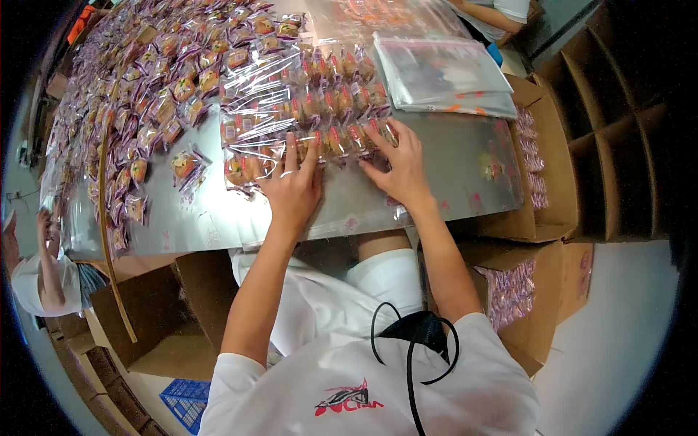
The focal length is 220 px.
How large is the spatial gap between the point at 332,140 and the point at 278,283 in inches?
10.40

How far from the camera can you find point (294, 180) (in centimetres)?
35.2

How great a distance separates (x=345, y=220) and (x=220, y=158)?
11.75 inches

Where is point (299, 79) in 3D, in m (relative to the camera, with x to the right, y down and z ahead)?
(-0.088, -0.269, 0.376)

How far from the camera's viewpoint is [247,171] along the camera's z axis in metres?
0.37

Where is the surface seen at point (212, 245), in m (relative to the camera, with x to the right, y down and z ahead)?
(-0.289, 0.065, 0.427)

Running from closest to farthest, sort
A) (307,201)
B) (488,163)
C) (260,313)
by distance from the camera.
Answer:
1. (260,313)
2. (307,201)
3. (488,163)

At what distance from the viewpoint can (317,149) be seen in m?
0.37

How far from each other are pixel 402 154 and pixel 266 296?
0.31 metres

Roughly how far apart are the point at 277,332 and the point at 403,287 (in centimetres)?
31.8

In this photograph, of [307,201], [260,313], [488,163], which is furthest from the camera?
[488,163]

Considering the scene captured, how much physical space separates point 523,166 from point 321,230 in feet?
1.91

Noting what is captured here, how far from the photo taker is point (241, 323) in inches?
11.26

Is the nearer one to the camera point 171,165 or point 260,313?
point 260,313

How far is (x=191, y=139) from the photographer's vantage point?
42.1 centimetres

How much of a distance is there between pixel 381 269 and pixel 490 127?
1.555 feet

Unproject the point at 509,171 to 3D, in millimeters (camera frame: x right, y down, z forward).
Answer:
(438, -117, 468)

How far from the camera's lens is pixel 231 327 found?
0.929ft

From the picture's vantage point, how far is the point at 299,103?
1.243 ft

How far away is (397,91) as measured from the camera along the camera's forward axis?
435 mm

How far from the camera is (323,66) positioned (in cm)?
38.6

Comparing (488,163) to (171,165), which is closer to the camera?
(171,165)
